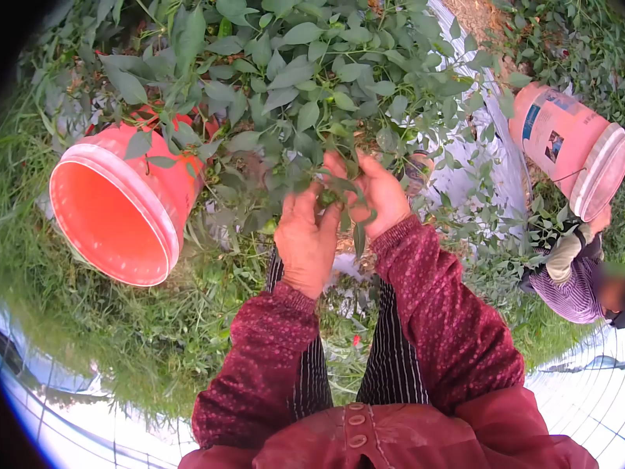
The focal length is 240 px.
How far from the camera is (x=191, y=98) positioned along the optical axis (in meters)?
0.185

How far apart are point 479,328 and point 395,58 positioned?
0.312 metres

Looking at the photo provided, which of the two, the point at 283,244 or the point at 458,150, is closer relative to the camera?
the point at 283,244

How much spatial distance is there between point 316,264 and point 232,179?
0.217 m

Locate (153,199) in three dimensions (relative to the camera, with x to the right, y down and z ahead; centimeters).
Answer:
(-23.2, -4.9, 29.0)

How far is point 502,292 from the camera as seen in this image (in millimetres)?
815

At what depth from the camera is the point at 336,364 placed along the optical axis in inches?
58.75

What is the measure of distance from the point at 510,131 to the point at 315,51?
73.1 cm

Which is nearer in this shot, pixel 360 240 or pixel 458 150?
pixel 360 240

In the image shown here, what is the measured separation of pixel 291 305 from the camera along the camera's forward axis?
26.0 cm

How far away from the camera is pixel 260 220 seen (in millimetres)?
348

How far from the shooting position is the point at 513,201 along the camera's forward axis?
0.666 metres

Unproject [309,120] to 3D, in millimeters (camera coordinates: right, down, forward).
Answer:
(-6, -126, 246)

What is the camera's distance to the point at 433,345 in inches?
8.77

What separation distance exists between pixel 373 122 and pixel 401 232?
0.183 meters

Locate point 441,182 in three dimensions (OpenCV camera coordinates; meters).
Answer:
(0.382, -0.158, 0.632)

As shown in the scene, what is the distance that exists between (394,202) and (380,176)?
0.036 meters

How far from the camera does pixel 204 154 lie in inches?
10.76

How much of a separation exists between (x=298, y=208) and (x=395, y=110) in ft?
0.555

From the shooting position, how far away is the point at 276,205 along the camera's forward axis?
0.332 metres
